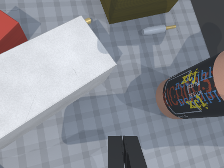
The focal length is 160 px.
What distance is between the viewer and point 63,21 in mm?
180

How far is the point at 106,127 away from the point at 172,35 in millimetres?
144

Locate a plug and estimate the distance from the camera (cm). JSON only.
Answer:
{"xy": [156, 29], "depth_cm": 19.7}

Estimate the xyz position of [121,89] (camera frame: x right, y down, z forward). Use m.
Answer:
(0.010, 0.006, 0.176)

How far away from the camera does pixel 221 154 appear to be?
18.5 cm

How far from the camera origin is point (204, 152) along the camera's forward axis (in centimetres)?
18.1

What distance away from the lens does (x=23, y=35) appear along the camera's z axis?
153 millimetres

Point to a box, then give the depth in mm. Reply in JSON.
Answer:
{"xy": [24, 87], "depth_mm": 104}

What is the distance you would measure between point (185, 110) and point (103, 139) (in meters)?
0.083

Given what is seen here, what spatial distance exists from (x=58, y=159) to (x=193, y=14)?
0.247 m

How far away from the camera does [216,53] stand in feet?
0.731

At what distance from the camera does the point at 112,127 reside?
163 mm

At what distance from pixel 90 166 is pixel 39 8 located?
0.570ft

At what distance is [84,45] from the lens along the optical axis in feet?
0.399

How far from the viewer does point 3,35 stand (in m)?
0.129

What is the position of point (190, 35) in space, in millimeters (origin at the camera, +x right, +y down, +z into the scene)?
(104, -64, 219)

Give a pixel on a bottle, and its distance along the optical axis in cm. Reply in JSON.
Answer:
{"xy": [219, 85], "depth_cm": 10.6}
